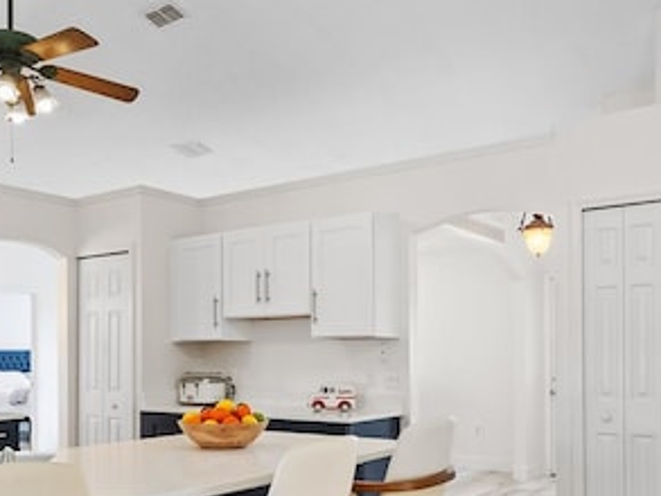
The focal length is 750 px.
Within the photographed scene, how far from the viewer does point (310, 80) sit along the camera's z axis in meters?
5.64

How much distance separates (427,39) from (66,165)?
3902mm

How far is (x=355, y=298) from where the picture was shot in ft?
16.6

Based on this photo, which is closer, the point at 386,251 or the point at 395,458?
the point at 395,458

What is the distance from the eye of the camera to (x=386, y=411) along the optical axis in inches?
200

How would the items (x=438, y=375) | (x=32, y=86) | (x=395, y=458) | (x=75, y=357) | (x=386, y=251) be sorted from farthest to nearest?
(x=438, y=375), (x=75, y=357), (x=386, y=251), (x=32, y=86), (x=395, y=458)

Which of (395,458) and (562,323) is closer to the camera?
(395,458)

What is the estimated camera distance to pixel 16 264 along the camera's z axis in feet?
32.7

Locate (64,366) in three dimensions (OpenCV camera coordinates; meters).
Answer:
(-2.23, 1.00, 6.07)

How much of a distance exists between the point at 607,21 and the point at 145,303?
3650 mm

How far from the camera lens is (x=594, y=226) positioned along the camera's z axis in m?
4.16

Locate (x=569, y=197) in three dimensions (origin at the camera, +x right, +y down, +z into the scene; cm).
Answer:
(130, -25, 425)

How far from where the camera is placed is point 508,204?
5.00 m

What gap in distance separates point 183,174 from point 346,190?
242cm

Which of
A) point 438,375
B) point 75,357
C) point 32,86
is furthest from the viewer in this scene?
point 438,375

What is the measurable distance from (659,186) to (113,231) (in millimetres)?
3937

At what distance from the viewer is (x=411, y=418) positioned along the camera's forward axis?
5.17 metres

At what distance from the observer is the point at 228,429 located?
262 centimetres

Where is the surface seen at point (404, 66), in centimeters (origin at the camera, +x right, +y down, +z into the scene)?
(49, -120, 537)

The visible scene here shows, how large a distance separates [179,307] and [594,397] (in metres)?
3.24

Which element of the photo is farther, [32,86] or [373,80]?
[373,80]

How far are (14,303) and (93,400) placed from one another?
485 cm

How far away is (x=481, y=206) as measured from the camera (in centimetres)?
508
